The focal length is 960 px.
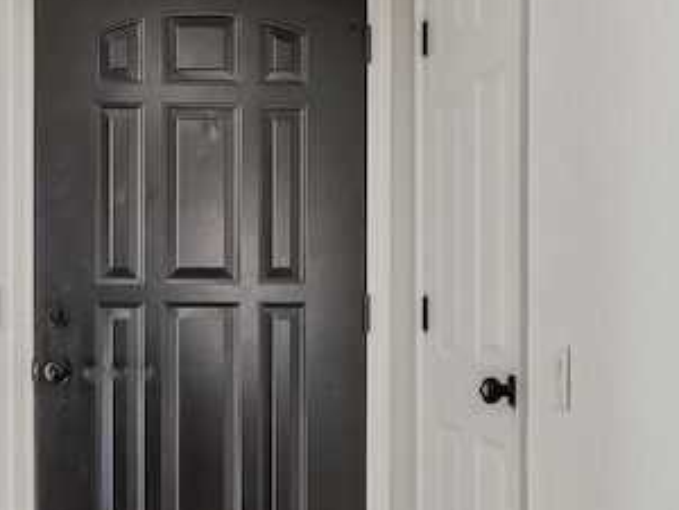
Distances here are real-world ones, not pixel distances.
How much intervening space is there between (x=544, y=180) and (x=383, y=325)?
98 cm

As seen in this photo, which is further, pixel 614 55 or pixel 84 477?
pixel 84 477

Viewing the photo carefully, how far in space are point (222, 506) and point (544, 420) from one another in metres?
1.16

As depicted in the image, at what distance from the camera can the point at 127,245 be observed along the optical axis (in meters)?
2.69

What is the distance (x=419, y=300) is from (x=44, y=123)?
1168mm

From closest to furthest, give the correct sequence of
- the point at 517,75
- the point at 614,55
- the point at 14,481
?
the point at 614,55, the point at 517,75, the point at 14,481

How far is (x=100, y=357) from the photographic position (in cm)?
266

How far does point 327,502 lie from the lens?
2746 mm

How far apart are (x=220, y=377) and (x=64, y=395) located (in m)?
0.45

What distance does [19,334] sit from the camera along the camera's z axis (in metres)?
2.62

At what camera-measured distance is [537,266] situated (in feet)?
6.25

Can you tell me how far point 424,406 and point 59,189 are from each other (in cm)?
119

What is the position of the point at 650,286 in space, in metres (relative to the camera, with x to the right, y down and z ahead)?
(0.44, 0.05, 1.48)

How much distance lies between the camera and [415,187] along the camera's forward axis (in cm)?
280

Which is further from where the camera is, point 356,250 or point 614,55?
point 356,250

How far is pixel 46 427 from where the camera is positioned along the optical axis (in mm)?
2626

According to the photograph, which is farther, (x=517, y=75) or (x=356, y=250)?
(x=356, y=250)

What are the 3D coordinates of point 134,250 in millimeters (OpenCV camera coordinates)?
(-582, -14, 2696)

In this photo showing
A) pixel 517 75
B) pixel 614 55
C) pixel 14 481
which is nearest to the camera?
pixel 614 55

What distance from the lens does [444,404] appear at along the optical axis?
8.29 feet

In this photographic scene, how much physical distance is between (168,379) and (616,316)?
1455 mm

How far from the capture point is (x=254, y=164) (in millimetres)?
2765

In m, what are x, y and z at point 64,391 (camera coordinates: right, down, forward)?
(-0.78, 0.38, 2.64)
